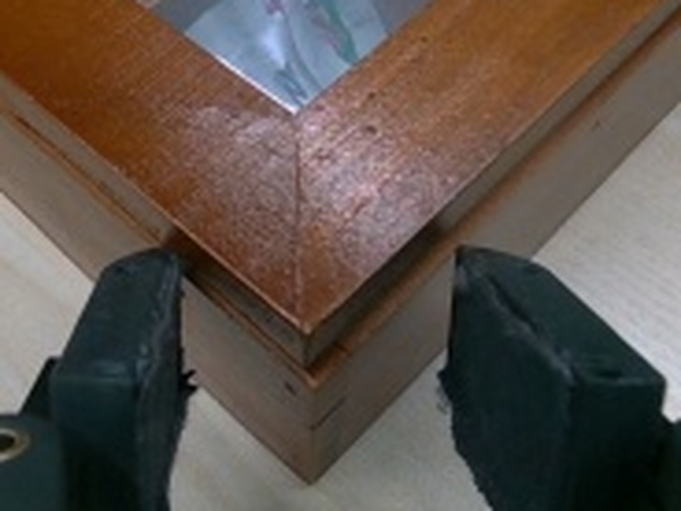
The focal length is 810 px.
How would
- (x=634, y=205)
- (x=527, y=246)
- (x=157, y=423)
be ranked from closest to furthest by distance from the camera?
(x=157, y=423), (x=527, y=246), (x=634, y=205)

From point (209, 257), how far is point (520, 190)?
4.0cm

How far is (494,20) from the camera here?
9.4cm

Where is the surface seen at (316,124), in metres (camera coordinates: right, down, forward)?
(-0.003, -0.014, 0.087)

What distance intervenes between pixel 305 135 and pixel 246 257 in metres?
0.015

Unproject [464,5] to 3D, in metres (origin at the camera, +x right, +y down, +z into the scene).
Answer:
(0.014, -0.029, 0.095)

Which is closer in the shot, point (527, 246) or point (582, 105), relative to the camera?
point (582, 105)

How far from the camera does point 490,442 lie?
3.47 inches

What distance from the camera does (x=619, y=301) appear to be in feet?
0.533

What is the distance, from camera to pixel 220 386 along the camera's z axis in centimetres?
13.5

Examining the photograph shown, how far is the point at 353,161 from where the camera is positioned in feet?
0.279

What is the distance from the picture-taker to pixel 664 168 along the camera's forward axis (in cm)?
17.9

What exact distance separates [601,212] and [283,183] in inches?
4.20

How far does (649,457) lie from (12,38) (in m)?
0.093

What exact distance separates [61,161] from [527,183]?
2.24 inches

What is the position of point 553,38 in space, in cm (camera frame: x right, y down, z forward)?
(2.4, -2.4, 9.4)

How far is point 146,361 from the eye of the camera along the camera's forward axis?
68 mm

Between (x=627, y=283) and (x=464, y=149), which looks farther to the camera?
(x=627, y=283)

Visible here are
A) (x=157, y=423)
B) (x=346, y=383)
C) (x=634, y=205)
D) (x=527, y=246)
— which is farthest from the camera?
(x=634, y=205)

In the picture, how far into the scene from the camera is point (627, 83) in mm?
108

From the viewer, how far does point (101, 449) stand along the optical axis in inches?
2.60

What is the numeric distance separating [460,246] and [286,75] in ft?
0.155

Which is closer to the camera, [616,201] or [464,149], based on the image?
[464,149]
